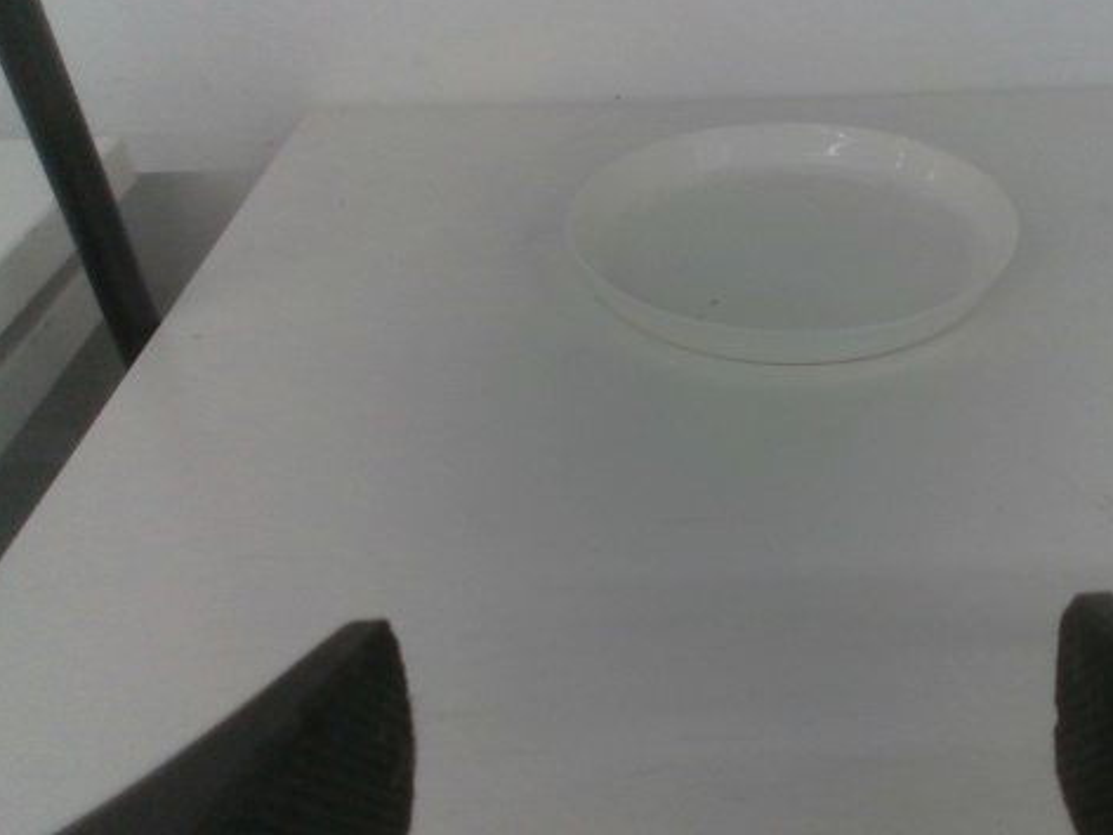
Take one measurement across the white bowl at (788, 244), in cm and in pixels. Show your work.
Physical size ~ 18.1 cm
Edges: (571, 242), (1015, 242)
Size in the image = 1015 - 571 = 444 px
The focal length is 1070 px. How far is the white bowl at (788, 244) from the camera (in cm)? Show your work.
Distance = focal length * physical size / size in the image = 1070 * 18.1 / 444 = 43.6 cm
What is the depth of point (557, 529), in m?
0.321
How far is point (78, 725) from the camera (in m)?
0.268
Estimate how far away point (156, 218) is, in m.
0.635
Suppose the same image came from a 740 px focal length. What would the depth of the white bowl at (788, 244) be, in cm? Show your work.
Distance = focal length * physical size / size in the image = 740 * 18.1 / 444 = 30.2 cm
